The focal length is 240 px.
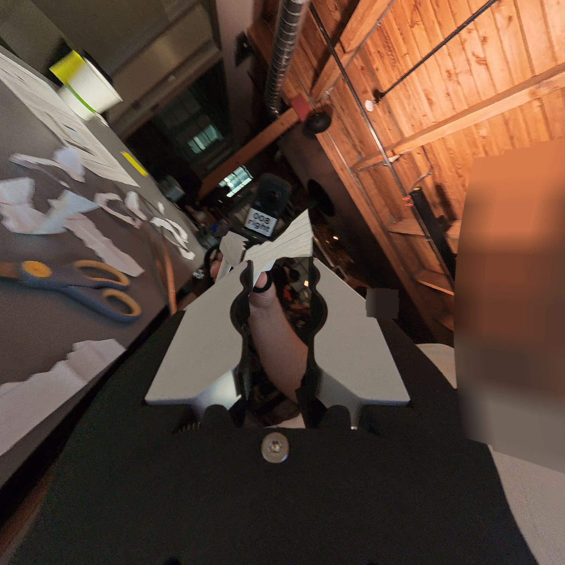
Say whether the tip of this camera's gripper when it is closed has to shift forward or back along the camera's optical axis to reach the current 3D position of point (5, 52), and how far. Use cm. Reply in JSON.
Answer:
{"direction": "forward", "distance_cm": 32.4}

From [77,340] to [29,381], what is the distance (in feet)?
0.169

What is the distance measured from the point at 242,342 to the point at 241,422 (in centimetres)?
28.1

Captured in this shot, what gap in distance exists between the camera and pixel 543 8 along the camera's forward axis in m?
1.470

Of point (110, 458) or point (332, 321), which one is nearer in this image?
point (110, 458)

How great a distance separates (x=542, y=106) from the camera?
1.758m

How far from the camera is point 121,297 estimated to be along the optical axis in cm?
27.7

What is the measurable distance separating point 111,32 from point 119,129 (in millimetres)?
1455

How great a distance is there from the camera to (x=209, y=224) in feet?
11.469

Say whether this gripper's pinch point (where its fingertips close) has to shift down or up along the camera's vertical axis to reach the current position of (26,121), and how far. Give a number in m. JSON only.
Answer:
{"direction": "up", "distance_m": 0.238}

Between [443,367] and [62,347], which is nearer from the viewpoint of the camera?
[62,347]

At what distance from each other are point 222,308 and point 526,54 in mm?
2834

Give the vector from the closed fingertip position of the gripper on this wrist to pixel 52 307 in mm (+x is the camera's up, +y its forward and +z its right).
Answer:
(-36, 54, -200)

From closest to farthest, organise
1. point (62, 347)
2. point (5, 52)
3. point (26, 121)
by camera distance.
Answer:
1. point (62, 347)
2. point (26, 121)
3. point (5, 52)

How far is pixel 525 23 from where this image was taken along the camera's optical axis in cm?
157.3

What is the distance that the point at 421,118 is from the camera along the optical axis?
2.668 m

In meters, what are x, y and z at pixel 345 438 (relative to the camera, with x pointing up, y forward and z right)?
(-0.034, 0.051, 0.014)

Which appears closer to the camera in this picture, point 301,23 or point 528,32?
point 528,32

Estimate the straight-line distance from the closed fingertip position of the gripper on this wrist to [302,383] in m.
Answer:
0.344

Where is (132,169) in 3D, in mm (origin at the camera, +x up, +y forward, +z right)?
(338, 711, -449)

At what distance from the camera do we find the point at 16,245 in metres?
0.216

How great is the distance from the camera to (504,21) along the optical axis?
5.398ft

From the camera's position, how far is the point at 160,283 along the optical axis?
15.56 inches

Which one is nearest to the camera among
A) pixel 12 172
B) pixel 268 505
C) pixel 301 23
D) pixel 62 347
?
pixel 268 505

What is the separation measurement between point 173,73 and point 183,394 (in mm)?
4766

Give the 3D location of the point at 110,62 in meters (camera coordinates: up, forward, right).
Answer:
(2.345, 2.530, -1.836)

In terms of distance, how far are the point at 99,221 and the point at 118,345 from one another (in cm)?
23.2
